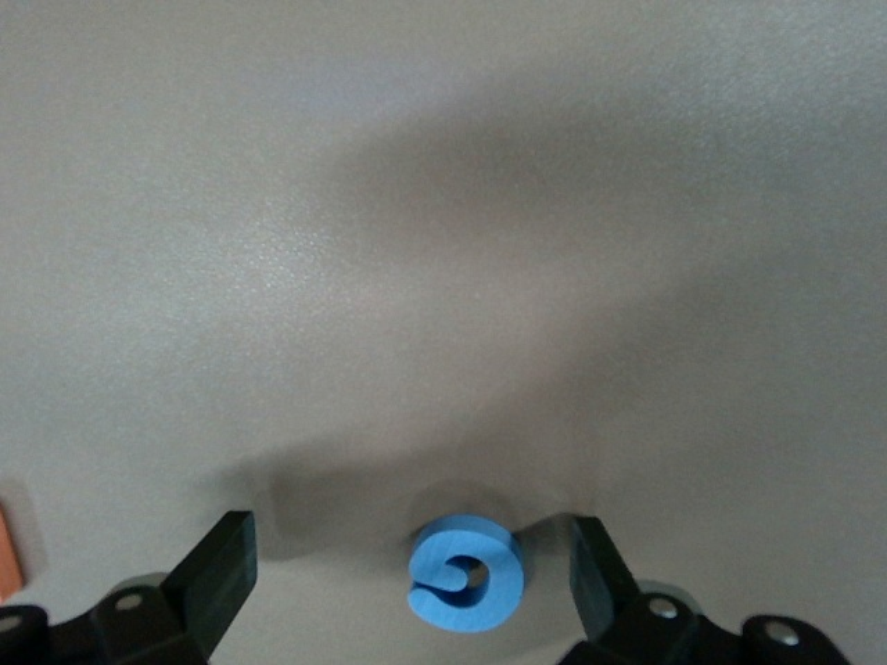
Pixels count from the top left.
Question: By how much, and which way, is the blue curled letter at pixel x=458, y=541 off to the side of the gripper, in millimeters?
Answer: Probably 13 mm right.

